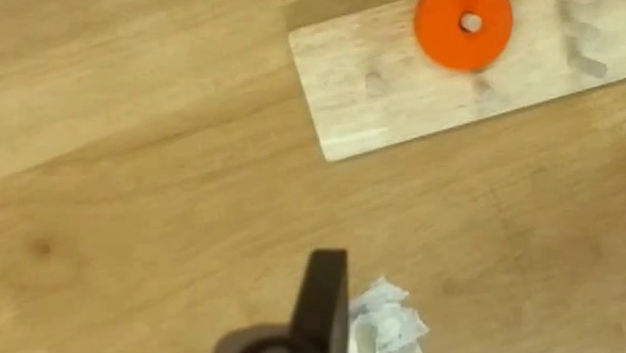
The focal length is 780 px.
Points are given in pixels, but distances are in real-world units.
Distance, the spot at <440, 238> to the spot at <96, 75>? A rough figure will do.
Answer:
16 centimeters
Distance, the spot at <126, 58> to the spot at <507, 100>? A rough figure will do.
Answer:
15 centimeters
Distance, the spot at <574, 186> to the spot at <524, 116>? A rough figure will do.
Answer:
4 centimeters
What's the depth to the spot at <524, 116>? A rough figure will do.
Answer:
32 centimeters
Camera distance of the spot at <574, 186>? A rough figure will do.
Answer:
33 centimeters
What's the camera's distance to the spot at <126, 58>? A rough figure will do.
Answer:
32 centimeters
